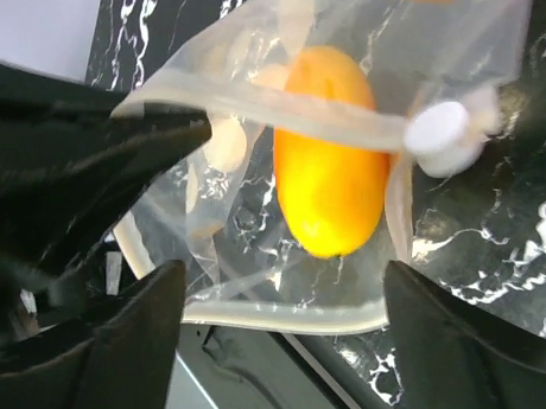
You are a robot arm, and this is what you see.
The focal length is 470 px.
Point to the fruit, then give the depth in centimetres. (327,183), 21.4 cm
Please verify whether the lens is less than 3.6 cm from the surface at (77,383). No.
